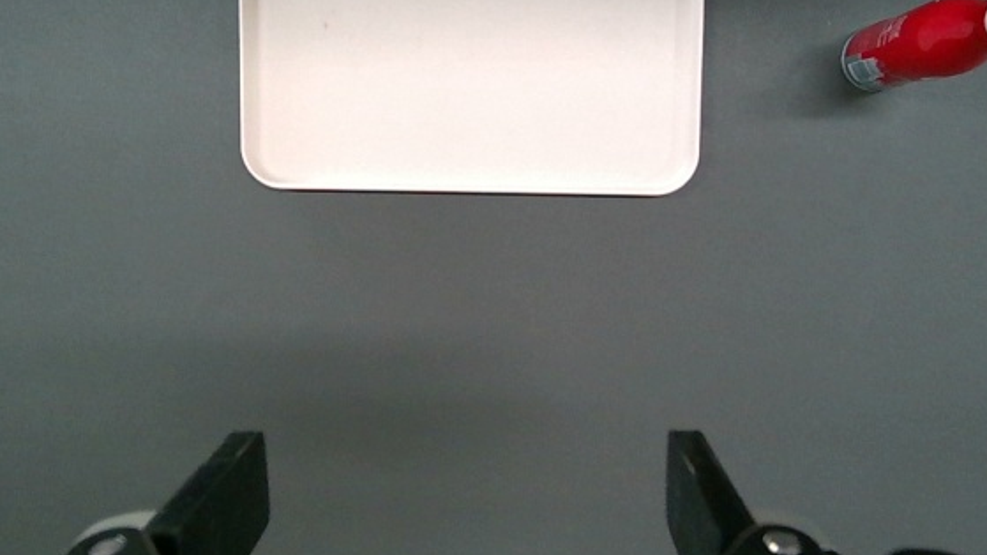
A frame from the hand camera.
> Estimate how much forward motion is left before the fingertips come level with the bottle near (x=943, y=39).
about 0.286 metres
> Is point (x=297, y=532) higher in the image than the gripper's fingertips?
no
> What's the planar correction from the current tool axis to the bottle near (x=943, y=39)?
0.284 metres right, 0.124 metres up
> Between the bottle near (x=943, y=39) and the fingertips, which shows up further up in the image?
the bottle near (x=943, y=39)
